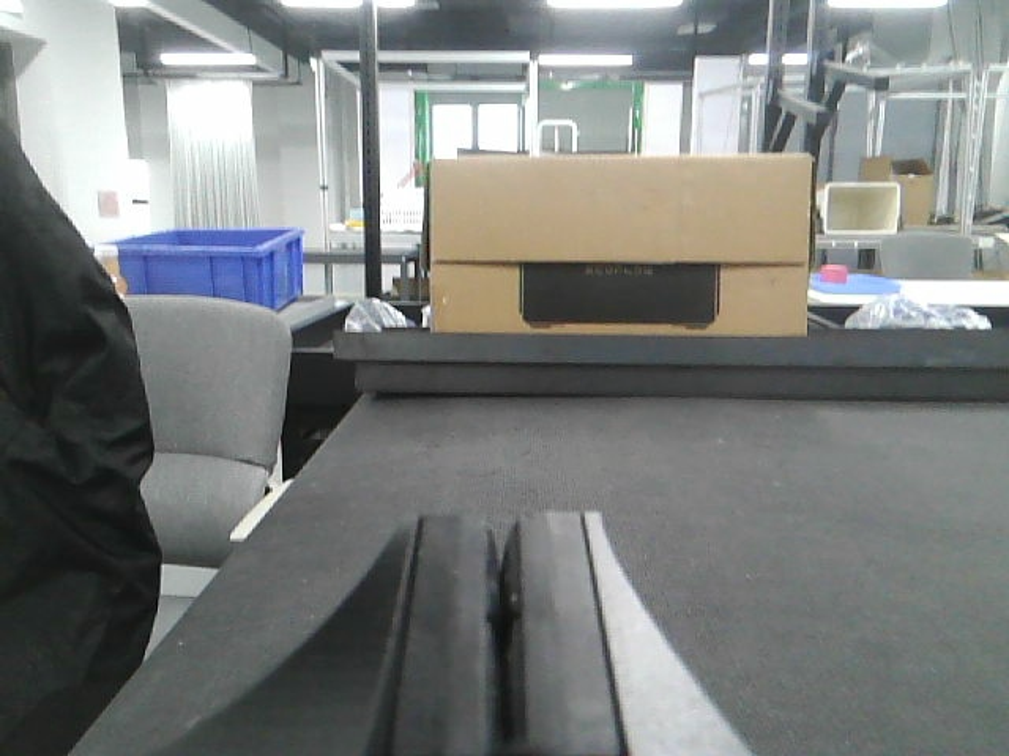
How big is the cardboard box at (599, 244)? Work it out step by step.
Physical size ~ 46.1 cm
Edges: (431, 244), (809, 244)
Apparent size = 809 - 431 = 378 px
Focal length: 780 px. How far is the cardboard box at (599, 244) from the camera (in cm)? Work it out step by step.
Depth = focal length * physical size / apparent size = 780 * 46.1 / 378 = 95.1 cm
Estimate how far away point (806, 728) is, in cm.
35.2
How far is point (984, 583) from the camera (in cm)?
48.0
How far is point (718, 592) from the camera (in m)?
0.474
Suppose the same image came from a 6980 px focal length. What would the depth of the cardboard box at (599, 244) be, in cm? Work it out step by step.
Depth = focal length * physical size / apparent size = 6980 * 46.1 / 378 = 851.3 cm
